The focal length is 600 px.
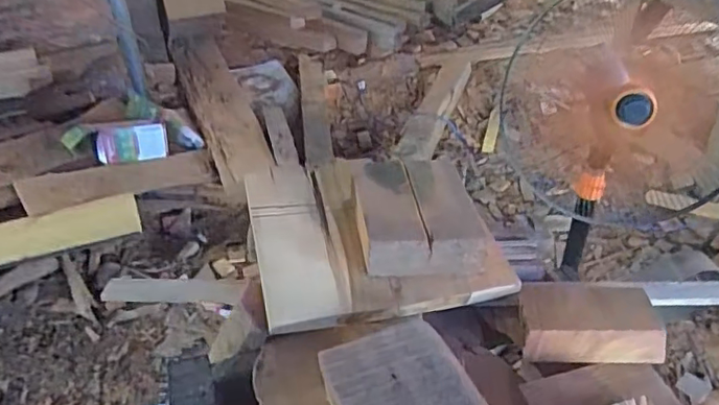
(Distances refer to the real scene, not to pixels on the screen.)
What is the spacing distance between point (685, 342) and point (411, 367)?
130.3 centimetres

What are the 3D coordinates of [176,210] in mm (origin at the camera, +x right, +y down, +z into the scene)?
(-630, 29, 2176)

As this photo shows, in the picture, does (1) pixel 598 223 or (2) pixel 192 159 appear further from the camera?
(2) pixel 192 159

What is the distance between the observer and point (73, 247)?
195.1 cm

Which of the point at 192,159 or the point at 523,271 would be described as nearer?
the point at 523,271

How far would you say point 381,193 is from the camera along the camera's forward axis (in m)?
0.777

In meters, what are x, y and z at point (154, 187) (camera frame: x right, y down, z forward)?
(-0.703, -0.051, 2.176)

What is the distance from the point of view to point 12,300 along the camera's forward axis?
1.864 m

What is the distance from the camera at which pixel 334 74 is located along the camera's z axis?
9.491 feet

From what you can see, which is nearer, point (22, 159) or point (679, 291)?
point (679, 291)

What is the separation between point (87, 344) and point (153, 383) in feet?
0.861

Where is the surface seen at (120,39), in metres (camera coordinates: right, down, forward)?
(-0.931, -0.644, 2.506)

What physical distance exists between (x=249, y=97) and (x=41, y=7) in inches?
32.88

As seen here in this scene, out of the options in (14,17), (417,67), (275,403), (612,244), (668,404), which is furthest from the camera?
(417,67)

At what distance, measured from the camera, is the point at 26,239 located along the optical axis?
1952 millimetres

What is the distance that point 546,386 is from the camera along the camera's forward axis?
61.0cm

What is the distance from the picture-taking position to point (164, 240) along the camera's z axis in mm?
2080

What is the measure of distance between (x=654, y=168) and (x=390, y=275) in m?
2.069

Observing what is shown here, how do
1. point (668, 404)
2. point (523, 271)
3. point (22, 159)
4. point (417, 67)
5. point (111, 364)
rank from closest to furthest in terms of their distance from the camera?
point (668, 404) → point (523, 271) → point (111, 364) → point (22, 159) → point (417, 67)

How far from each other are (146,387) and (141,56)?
1.582 m

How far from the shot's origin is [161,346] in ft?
5.395

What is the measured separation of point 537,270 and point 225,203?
1.645 meters

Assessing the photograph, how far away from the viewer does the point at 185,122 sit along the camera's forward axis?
240.0 cm
